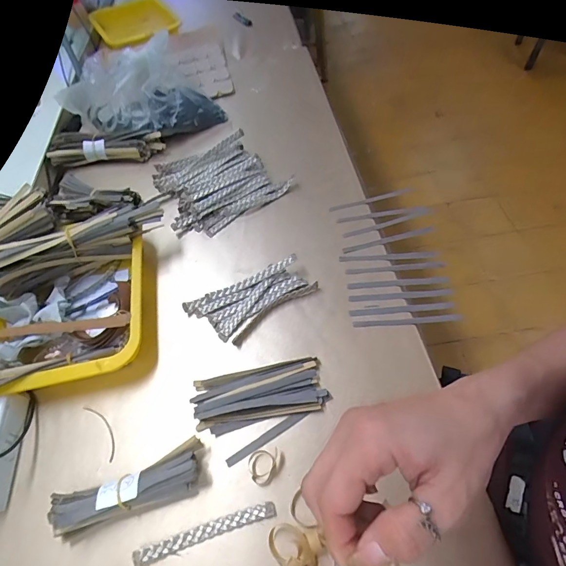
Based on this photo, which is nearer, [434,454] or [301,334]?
[434,454]

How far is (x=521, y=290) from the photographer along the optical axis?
4.410 ft

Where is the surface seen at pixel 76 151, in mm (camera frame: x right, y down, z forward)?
(-380, -242, 693)

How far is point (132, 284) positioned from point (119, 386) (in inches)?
5.18

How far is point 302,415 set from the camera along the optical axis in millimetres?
419

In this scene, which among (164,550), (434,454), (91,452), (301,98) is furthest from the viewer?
(301,98)

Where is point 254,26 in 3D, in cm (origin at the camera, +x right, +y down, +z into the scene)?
(-7.9, -70.9, 104.2)

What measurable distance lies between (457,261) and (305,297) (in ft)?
3.289

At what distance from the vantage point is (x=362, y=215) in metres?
0.580

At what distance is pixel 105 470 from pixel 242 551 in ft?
0.558

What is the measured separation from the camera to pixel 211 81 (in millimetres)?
845

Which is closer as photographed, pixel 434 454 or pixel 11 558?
pixel 434 454

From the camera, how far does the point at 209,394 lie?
17.04 inches

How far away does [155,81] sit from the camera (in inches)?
28.32

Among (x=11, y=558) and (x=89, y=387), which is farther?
(x=89, y=387)

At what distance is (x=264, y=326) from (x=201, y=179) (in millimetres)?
287

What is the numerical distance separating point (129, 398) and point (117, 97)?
55.3cm

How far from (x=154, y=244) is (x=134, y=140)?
0.784ft

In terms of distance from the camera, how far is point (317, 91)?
79.4 centimetres

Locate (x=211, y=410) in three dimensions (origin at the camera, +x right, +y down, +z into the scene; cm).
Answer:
(-8.0, 14.2, 42.0)

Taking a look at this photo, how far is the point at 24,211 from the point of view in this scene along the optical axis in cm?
53.8

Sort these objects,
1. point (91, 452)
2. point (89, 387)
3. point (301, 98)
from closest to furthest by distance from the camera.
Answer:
point (91, 452)
point (89, 387)
point (301, 98)

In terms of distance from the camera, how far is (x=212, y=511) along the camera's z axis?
0.380 meters
